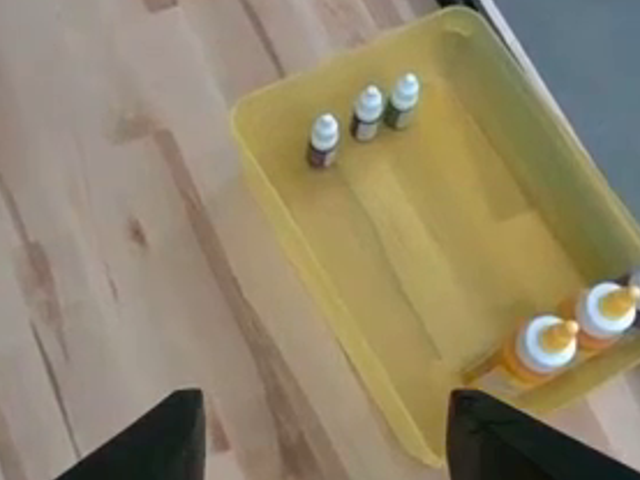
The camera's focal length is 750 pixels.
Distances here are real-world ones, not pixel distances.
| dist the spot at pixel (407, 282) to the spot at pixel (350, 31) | 8.0 inches |
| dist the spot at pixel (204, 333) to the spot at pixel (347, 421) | 4.2 inches |
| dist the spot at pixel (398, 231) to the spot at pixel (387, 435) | 5.4 inches |
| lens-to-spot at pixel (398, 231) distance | 20.4 inches |
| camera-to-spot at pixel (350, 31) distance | 22.8 inches |
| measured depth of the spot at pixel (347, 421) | 18.2 inches |
